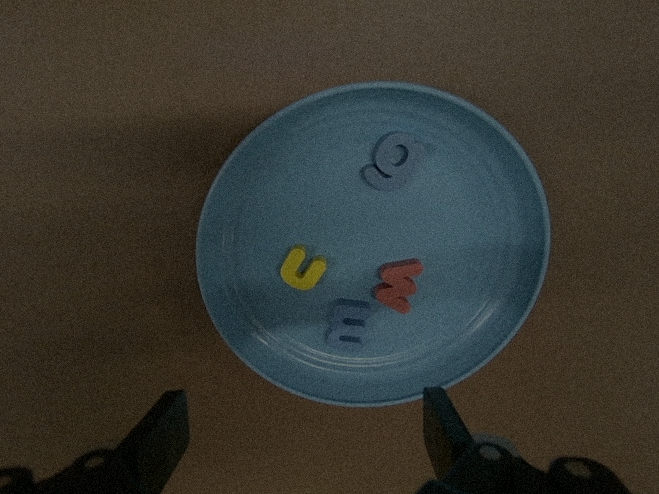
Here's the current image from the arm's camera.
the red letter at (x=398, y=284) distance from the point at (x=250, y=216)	9.7 cm
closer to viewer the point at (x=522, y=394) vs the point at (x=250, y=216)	the point at (x=250, y=216)
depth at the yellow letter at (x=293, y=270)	23.8 cm
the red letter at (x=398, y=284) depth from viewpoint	24.3 cm
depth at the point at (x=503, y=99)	21.5 cm
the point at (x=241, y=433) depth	30.1 cm
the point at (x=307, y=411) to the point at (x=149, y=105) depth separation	8.3 cm
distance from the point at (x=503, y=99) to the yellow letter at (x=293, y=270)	15.0 cm
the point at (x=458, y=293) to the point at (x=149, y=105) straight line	21.0 cm
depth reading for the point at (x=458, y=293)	25.4 cm
